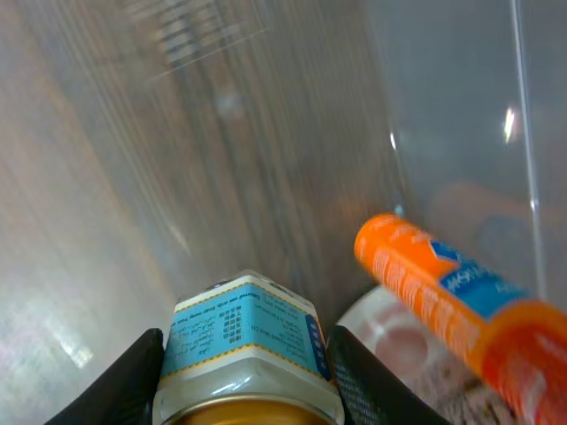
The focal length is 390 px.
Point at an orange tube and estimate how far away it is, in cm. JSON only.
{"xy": [552, 366], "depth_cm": 9.3}
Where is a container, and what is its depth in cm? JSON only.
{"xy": [245, 371], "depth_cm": 7.0}
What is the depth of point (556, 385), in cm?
9.0
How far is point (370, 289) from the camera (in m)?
0.191
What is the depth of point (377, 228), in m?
0.169
